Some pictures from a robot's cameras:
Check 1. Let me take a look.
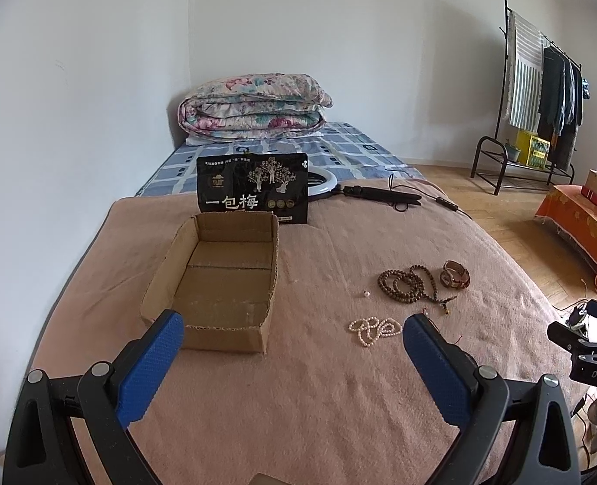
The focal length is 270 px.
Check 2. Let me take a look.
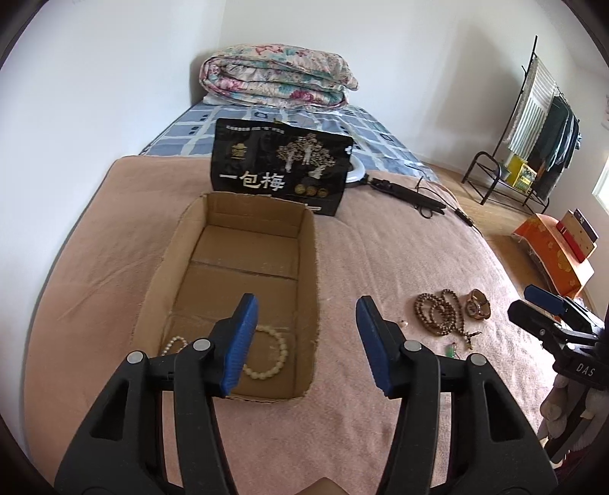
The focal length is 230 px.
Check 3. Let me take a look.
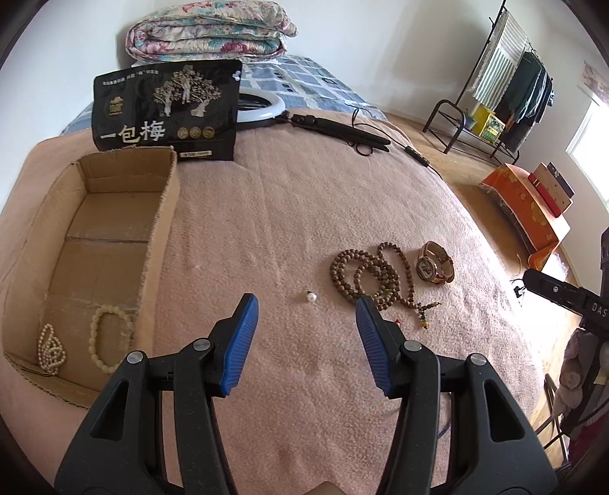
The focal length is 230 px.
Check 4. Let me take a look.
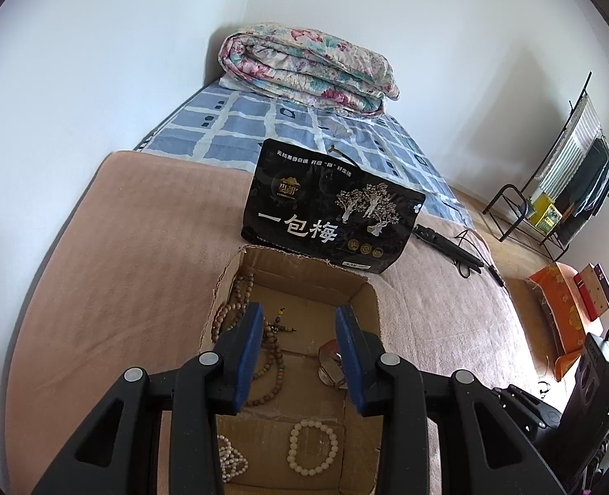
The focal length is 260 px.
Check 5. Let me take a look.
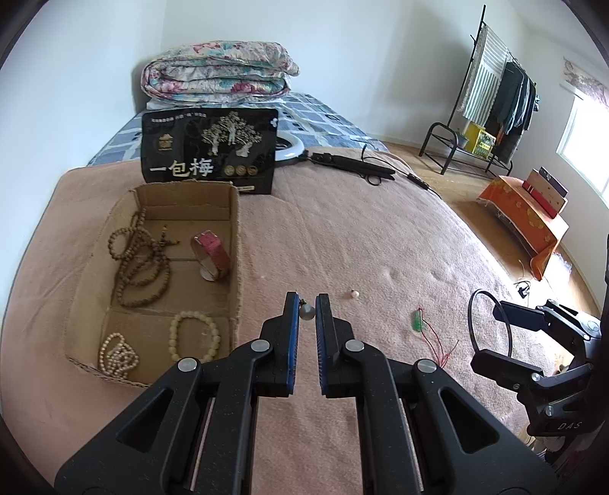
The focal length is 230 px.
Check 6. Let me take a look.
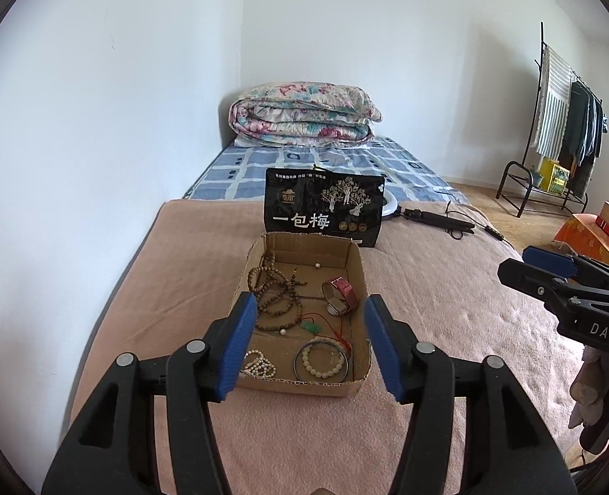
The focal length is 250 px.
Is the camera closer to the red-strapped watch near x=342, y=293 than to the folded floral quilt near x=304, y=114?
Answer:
Yes.
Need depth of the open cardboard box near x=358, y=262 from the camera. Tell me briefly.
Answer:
Maybe 392 millimeters.
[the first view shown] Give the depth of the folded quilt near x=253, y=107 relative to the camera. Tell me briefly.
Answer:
It's roughly 1148 millimeters from the lens.
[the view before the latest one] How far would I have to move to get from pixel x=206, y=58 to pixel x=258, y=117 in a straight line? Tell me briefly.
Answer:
Estimated: 786 millimeters.
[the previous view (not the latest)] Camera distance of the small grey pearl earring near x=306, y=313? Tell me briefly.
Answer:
Somewhere near 117 millimeters.
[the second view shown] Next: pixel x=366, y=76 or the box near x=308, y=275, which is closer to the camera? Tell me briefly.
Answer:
The box near x=308, y=275 is closer to the camera.
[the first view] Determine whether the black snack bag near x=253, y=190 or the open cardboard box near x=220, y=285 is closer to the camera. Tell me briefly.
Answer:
Closer: the open cardboard box
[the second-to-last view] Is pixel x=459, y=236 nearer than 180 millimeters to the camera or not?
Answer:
No.
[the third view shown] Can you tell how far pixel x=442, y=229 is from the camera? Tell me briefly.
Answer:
Approximately 350 millimeters.
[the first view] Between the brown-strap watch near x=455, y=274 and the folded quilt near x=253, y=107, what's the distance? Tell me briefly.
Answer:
The distance is about 1118 millimeters.
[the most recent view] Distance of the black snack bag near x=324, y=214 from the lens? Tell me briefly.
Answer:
I'd say 495 millimeters.
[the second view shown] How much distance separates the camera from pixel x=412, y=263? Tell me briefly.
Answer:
Its depth is about 392 millimeters.
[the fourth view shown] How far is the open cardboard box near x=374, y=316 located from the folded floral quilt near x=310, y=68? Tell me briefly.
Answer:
About 943 millimeters.
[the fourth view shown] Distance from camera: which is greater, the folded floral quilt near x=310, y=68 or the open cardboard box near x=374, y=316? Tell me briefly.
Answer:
I'd go with the folded floral quilt.
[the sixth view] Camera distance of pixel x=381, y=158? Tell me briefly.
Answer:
Estimated at 1130 millimeters.
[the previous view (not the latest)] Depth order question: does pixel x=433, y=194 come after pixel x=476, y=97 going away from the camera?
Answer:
No.
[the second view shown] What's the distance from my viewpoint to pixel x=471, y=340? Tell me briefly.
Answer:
292 millimeters, roughly.
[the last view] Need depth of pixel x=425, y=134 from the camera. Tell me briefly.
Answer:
1595 millimeters.
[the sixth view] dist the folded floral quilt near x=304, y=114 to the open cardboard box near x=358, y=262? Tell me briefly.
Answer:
approx 951 millimeters
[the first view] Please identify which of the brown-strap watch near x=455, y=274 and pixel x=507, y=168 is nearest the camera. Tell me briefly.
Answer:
That would be the brown-strap watch near x=455, y=274.
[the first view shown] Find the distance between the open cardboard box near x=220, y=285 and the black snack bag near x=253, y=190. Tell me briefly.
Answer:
I'd say 225 millimeters.
